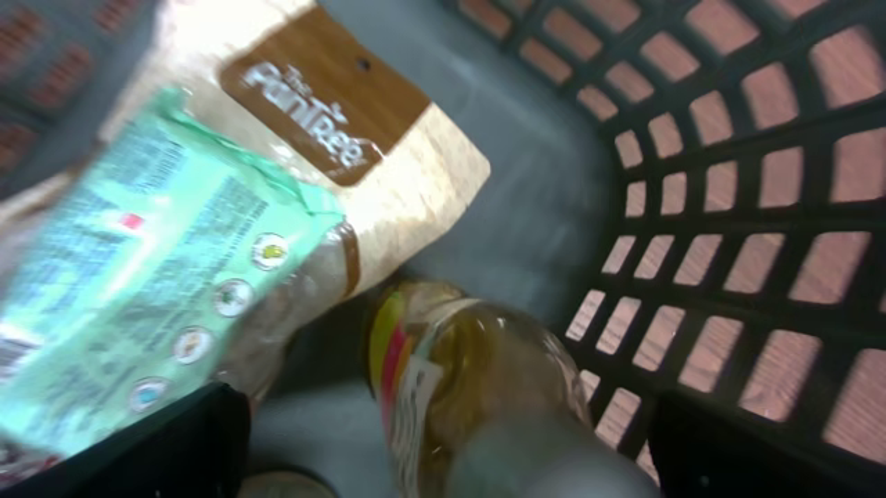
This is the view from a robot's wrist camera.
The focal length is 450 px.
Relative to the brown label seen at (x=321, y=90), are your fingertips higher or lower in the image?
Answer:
The fingertips are lower in the image.
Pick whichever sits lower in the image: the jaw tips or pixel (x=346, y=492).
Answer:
Pixel (x=346, y=492) is lower in the image.
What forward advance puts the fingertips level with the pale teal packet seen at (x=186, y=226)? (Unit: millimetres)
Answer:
66 mm from the fingertips.
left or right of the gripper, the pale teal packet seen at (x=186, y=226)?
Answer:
Left!
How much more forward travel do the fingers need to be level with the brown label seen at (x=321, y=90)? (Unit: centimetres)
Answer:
Roughly 12.5 cm.
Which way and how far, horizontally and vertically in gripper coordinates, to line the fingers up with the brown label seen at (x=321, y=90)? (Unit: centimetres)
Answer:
Move 5.0 cm to the left and 5.0 cm up.
